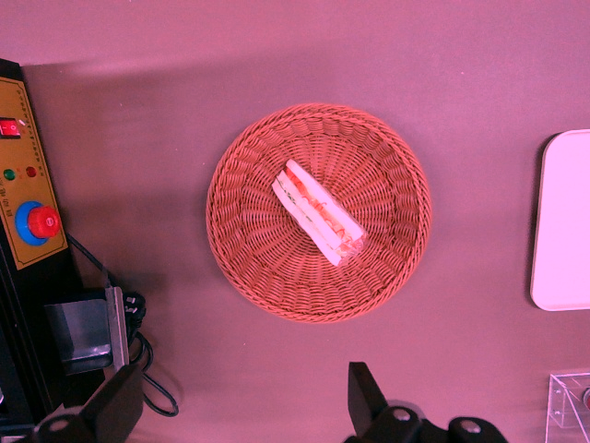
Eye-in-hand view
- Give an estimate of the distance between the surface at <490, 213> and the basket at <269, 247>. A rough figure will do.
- approx 325 mm
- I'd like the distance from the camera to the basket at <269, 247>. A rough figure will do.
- It's about 523 mm away.
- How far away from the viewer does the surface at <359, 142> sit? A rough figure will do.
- It's 478 mm away.
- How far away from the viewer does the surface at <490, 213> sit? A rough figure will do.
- Estimated at 517 mm.
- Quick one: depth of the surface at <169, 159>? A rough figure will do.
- Its depth is about 511 mm.
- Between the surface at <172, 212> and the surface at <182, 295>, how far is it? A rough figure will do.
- Just about 133 mm.
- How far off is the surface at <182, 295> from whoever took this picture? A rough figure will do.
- About 561 mm from the camera.
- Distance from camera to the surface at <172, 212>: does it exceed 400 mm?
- Yes.
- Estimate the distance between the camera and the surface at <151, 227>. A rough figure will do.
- It's roughly 536 mm from the lens.
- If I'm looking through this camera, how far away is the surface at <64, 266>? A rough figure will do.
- Estimated at 524 mm.
